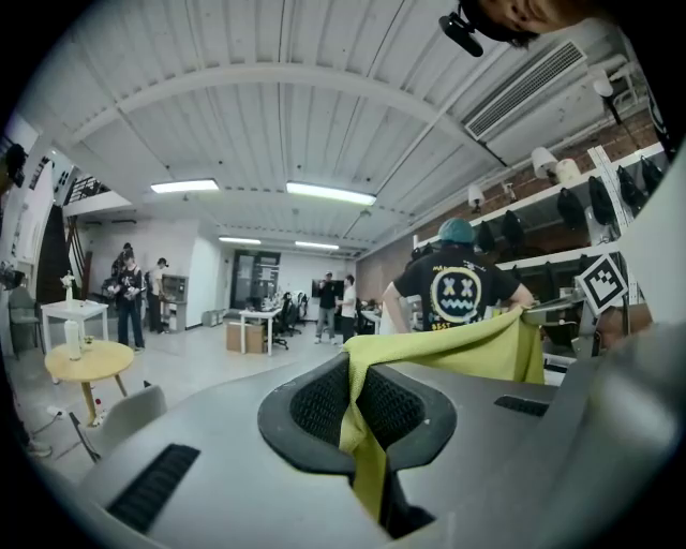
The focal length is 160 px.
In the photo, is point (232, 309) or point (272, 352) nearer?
point (272, 352)

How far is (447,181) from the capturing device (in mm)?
1951

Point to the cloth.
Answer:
[472, 349]

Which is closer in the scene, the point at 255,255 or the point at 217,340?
the point at 217,340

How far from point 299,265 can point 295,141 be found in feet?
13.108

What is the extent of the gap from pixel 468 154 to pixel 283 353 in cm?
405.1

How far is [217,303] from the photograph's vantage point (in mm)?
4199

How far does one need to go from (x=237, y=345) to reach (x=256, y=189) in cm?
272.2

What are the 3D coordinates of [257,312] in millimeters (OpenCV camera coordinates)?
(-1599, 699, 2649)

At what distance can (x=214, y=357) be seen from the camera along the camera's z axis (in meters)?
1.956

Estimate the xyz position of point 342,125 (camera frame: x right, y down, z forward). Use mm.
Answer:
(-45, -1514, 1312)

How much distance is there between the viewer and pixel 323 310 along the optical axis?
3.578 metres

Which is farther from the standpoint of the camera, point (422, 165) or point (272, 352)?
point (272, 352)

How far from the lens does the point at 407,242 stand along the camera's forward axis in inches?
126.97

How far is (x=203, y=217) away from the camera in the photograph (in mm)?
3092

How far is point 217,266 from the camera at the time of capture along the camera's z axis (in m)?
4.127

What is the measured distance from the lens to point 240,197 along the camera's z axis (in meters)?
2.520

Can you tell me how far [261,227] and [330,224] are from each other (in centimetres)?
194.7
